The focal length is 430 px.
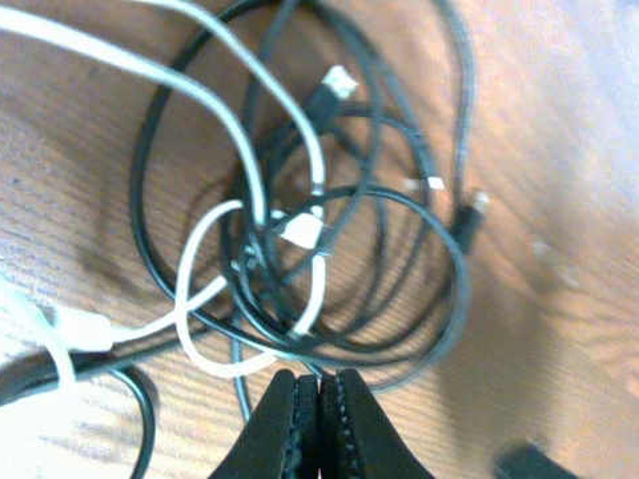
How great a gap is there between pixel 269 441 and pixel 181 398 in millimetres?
135

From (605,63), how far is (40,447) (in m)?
0.442

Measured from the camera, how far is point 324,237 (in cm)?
20.2

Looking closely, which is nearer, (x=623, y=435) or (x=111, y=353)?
(x=111, y=353)

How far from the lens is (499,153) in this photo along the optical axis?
28.4 centimetres

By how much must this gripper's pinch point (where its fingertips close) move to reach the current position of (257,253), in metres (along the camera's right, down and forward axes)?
(-0.024, -0.028, 0.084)

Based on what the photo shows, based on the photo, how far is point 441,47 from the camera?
9.45 inches

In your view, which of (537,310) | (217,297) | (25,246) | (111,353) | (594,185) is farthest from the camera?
(594,185)

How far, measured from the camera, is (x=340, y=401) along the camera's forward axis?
77 millimetres

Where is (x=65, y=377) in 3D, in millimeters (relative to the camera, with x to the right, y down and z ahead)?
(-92, 50, 155)

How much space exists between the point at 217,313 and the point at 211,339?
0.012 meters

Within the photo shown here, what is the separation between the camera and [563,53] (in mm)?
312

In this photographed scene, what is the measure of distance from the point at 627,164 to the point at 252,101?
14.94 inches

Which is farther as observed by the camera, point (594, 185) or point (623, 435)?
point (623, 435)

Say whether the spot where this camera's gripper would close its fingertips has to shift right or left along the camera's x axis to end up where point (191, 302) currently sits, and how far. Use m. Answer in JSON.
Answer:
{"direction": "left", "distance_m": 0.050}

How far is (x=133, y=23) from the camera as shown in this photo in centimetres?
15.2

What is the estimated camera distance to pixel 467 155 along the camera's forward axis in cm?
26.6

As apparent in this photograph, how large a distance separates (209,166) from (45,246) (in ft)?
0.215

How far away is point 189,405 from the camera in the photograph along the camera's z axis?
18.5 cm

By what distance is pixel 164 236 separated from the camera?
0.169 m

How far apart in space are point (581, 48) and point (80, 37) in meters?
0.339

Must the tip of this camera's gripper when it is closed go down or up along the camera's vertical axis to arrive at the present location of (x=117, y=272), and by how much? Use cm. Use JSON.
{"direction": "up", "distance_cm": 2.2}

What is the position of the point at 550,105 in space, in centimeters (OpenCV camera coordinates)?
(16.6, -9.7, 31.1)

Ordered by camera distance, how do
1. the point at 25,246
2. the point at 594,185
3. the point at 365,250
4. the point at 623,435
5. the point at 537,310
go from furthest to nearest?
1. the point at 623,435
2. the point at 594,185
3. the point at 537,310
4. the point at 365,250
5. the point at 25,246

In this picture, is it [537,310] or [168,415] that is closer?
[168,415]

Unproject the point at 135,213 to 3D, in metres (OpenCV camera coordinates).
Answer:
(-0.069, -0.010, 0.160)

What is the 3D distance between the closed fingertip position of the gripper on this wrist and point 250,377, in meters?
0.113
